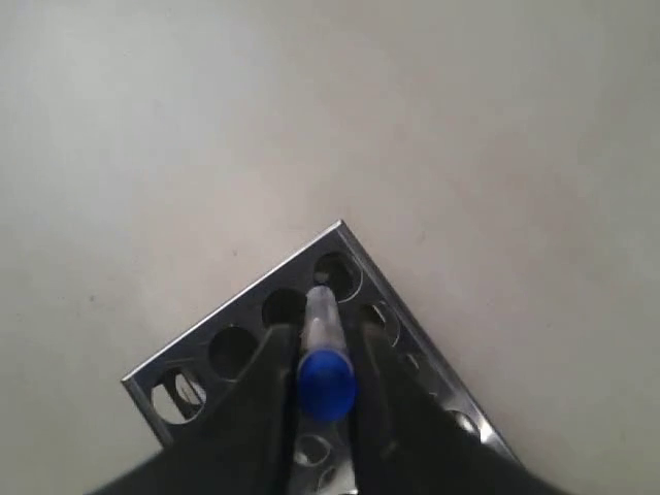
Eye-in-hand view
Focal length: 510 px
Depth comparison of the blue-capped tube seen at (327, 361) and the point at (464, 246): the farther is the point at (464, 246).
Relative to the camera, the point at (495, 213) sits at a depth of 12.1 inches.
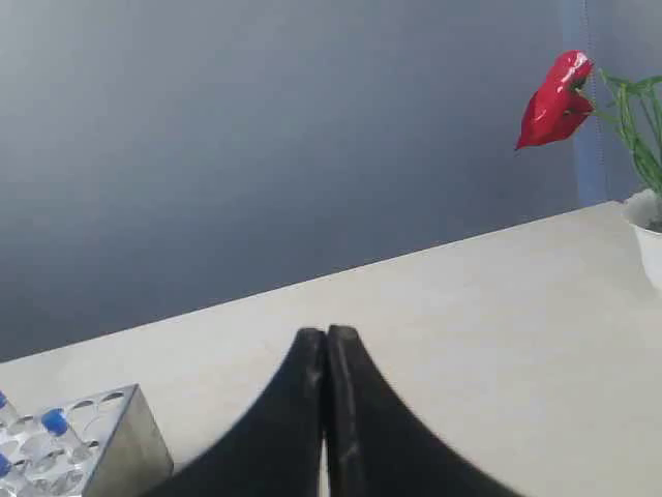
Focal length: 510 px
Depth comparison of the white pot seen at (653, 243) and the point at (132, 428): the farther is the white pot seen at (653, 243).
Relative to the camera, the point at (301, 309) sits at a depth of 25.9 inches.
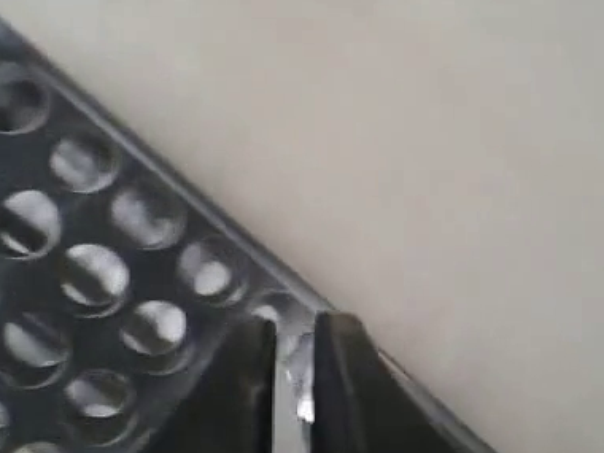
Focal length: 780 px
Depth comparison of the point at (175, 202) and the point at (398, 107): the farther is the point at (398, 107).
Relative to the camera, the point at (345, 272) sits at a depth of 13.2 inches.
